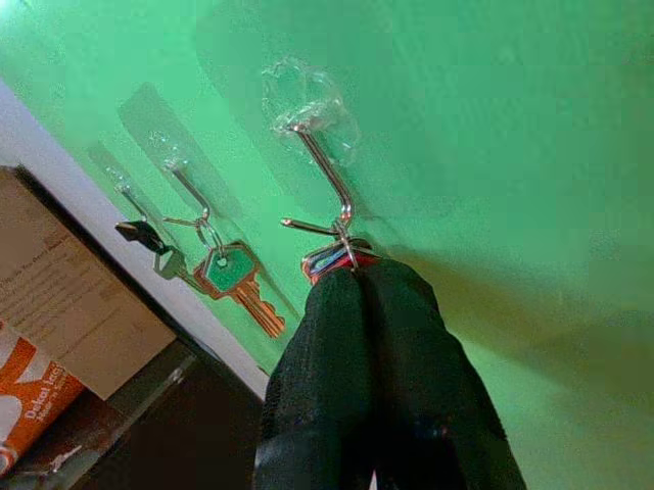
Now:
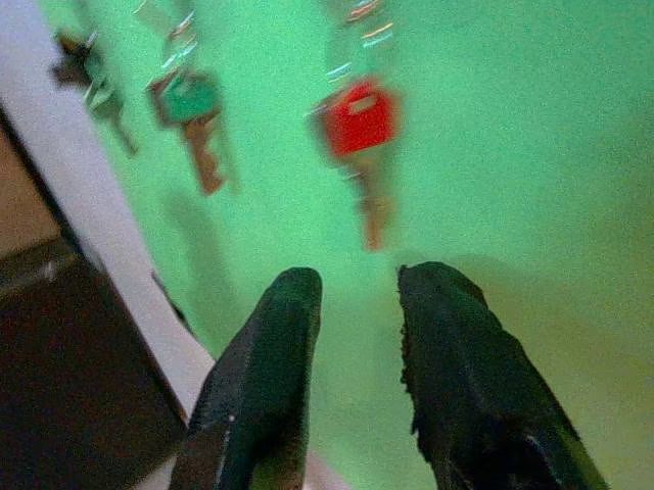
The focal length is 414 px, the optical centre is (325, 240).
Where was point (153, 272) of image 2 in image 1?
[261, 366]
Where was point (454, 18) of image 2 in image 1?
[420, 207]
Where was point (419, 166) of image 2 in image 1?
hidden
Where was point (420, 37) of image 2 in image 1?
[397, 221]
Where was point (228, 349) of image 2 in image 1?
on the gripper
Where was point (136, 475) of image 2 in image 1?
out of view
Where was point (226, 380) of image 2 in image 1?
on the gripper
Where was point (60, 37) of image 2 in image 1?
[122, 228]
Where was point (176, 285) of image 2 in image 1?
hidden
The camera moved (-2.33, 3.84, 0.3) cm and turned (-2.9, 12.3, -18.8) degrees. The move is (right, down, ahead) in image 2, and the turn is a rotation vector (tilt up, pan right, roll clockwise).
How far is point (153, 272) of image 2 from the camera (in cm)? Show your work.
Same point in image 1: (261, 366)
Lens distortion: small
Corrected for the turn = (261, 366) rotated by (2.9, -12.3, 18.8) degrees = (131, 308)
Shift in y = 308 − 272 = 36 px
Pixels from centre = 308 − 240 = 68 px
Depth = (focal length × move down − pixels from centre × move ahead) / shift = (414 × 3.84 − 68 × 0.3) / 36 = (1589.76 − 20.4) / 36 = 1569.36 / 36 = 43.6 cm
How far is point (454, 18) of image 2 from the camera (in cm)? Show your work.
Same point in image 1: (420, 207)
Lens distortion: small
Corrected for the turn = (420, 207) rotated by (2.9, -12.3, 18.8) degrees = (340, 205)
Shift in y = 205 − 18 = 187 px
Pixels from centre = 205 − 240 = -35 px
Depth = (focal length × move down − pixels from centre × move ahead) / shift = (414 × 3.84 − (-35) × 0.3) / 187 = (1589.76 − (-10.5)) / 187 = 1600.26 / 187 = 8.6 cm
